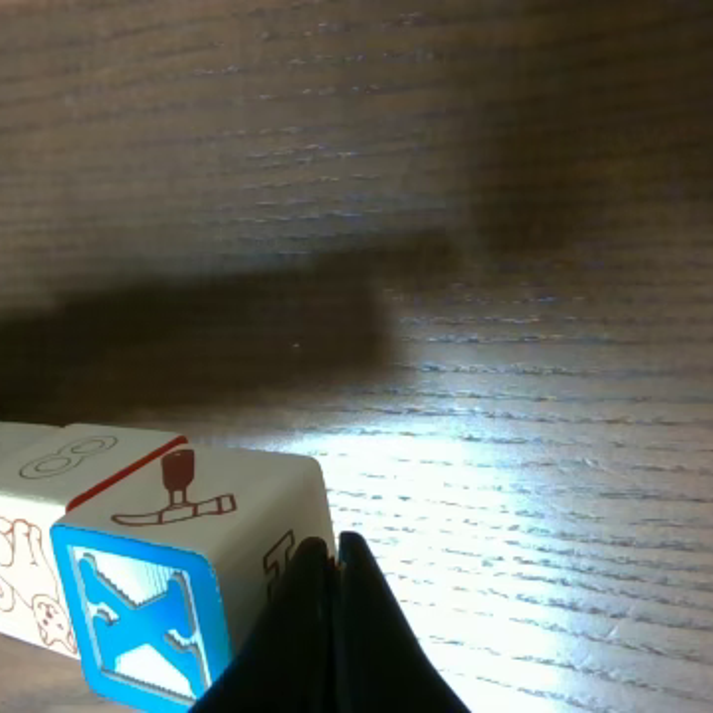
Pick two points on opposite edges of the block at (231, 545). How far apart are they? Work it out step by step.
Real size ~ 4.3 cm
Edge pixels: (80, 639), (323, 490)
Size in pixels = sqrt((323 - 80)**2 + (639 - 490)**2) = 285 px
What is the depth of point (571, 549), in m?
0.138
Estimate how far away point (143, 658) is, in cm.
9.3
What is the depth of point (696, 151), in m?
0.113
